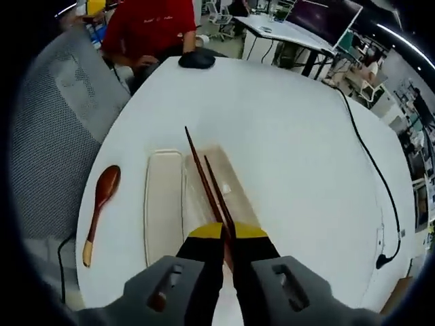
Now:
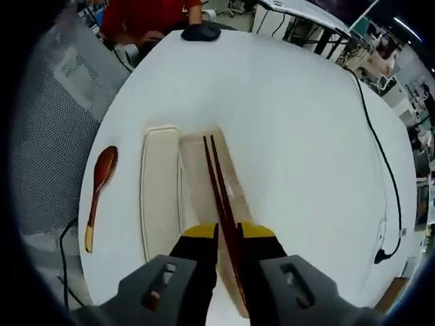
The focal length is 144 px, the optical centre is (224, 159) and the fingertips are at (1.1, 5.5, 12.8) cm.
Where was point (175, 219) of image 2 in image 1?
[178, 232]
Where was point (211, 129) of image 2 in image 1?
[212, 148]
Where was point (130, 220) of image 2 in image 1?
[133, 235]
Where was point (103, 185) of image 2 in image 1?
[105, 202]
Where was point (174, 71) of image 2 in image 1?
[173, 97]
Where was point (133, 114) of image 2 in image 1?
[135, 136]
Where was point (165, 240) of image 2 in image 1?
[168, 252]
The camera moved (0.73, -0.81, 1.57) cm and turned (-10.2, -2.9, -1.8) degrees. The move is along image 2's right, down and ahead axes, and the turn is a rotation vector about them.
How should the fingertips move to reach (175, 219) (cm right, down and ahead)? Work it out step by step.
Match in image 1: (178, 232)
Lens distortion: too large to triangulate
Depth ≈ 14.6 cm
Right of the camera ≈ -5.6 cm
Down from the camera ≈ 6.9 cm
From the fingertips = (right, down, depth) − fingertips = (-5.6, 6.9, 14.6) − (1.1, 5.5, 12.8) = (-6.7, 1.4, 1.8) cm
Between the fingers? no
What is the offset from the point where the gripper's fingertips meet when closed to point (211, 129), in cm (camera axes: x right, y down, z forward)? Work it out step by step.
Match in image 1: (212, 148)
Lens distortion: small
Without the rotation = (212, 148) rotated by (10.2, 2.9, 1.8) degrees = (220, 121)
Disparity in x = 220 − 211 = 9 px, too small to triangulate
Depth ≈ 18.1 cm
Right of the camera = (x − centre x) × depth ÷ focal length = (211 − 224) × 18.1 ÷ 144 = -1.6 cm
Down from the camera = (y − centre y) × depth ÷ focal length = (129 − 159) × 18.1 ÷ 144 = -3.8 cm
From the fingertips = (right, down, depth) − fingertips = (-1.6, -3.8, 18.1) − (1.1, 5.5, 12.8) = (-2.7, -9.3, 5.3) cm
Between the fingers? no
